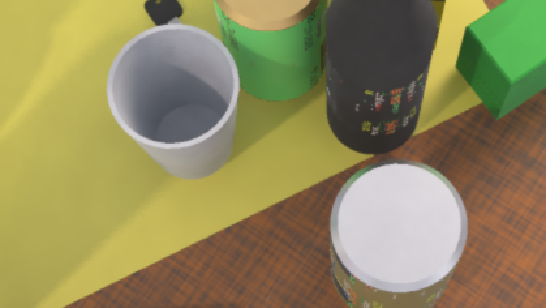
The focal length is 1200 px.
The can at (273, 9) has a depth from the camera of 26.3 inches.
The cup at (177, 98) lies at a distance from the can at (273, 9) of about 4.9 inches.
The spot at pixel (477, 86) appears at a camera distance of 30.1 inches.
From the viewpoint of this photo, the cup at (177, 98) is 30.3 inches away.
From the viewpoint of this photo, the spot at pixel (269, 94) is 30.1 inches away.
The camera depth at the spot at pixel (468, 86) is 30.7 inches.
In this image, the depth of the spot at pixel (220, 97) is roughly 29.4 inches.
distance from the spot at pixel (308, 76) to the spot at pixel (269, 94) is roughly 1.2 inches
